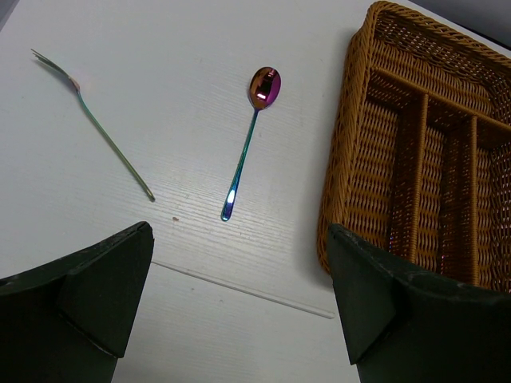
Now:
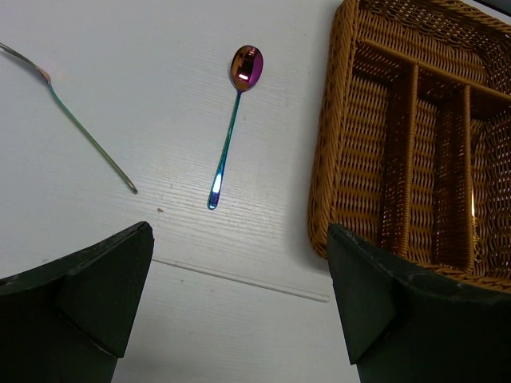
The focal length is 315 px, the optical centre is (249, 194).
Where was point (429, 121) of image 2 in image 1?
[436, 148]
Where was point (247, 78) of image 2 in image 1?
[265, 97]
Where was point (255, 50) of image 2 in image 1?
[274, 72]
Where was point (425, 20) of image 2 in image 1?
[435, 52]
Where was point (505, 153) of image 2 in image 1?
[509, 183]
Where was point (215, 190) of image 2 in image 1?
[229, 202]
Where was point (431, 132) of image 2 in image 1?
[438, 159]
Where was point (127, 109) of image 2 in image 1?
[150, 121]
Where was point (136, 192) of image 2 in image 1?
[153, 200]
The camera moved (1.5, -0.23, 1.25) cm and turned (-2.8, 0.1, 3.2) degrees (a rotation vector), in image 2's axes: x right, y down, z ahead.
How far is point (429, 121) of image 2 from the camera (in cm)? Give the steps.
In image 1: (436, 148)
Lens distortion: small
With the camera's turn undone = (436, 148) rotated by (2.8, -0.1, -3.2) degrees = (434, 122)
Shift in x = 434 - 429 = 5 px, too small to triangulate
Depth by eye ≈ 45.8 cm
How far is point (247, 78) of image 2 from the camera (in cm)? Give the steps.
In image 1: (265, 97)
Lens distortion: small
With the camera's turn undone = (265, 97) rotated by (2.8, -0.1, -3.2) degrees = (259, 79)
Shift in x = 259 - 247 = 12 px
Pixels from centre = 259 - 249 = 10 px
Depth = (focal length · move right - pixels from centre · move ahead) / shift = (315 · 1.5 - 10 · 1.25) / 12 = (472.5 - 12.5) / 12 = 460 / 12 = 38.3 cm
